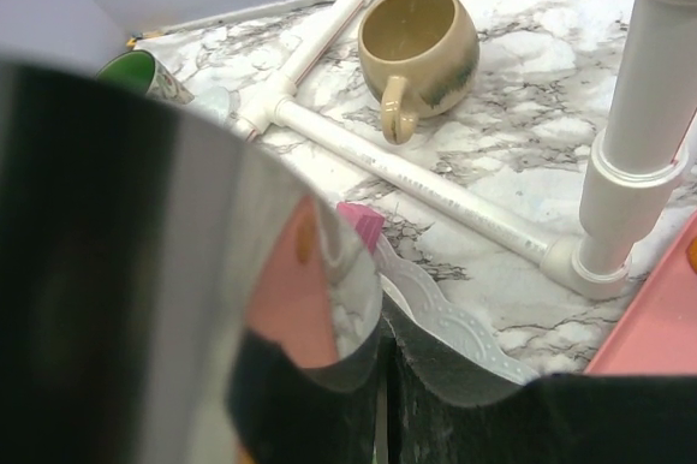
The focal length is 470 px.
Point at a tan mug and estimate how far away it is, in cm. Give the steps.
Pixel: (411, 63)
Endpoints: (366, 79), (477, 40)
Span in pixels = sqrt((477 - 366)^2 + (79 - 40)^2) = 118 px
True span ≈ 9.5 cm
Distance from the camera = focal length * true span / span in pixels = 470 * 9.5 / 118 = 37.8 cm
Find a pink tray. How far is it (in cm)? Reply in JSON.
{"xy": [657, 339], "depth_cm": 30.1}
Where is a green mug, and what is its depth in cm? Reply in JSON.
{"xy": [136, 71], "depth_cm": 51.7}
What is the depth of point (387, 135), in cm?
38.9
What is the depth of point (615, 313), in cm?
32.0
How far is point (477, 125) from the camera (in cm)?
42.3
